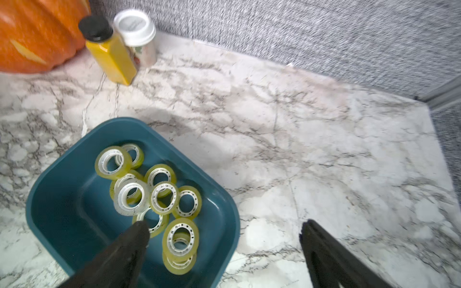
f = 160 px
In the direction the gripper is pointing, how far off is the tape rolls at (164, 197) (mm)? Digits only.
138

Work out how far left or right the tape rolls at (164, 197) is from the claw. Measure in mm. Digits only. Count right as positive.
-102

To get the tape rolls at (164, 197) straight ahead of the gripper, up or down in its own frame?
down

